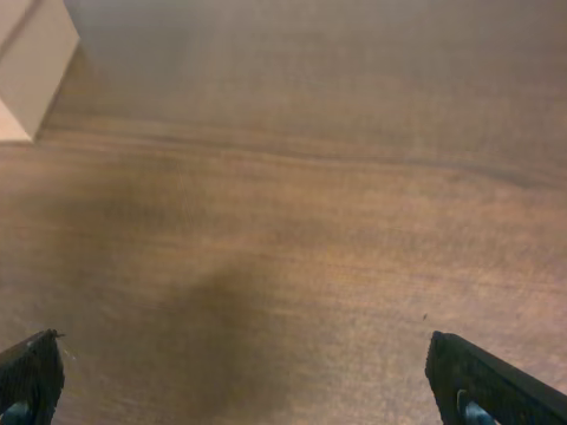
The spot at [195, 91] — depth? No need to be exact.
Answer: about 31 cm
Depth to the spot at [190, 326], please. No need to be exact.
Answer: about 21 cm
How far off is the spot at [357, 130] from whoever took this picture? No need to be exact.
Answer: about 29 cm
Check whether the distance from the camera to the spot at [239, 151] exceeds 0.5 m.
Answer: no
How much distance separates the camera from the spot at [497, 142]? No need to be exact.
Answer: about 28 cm
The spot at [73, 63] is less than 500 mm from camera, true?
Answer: yes
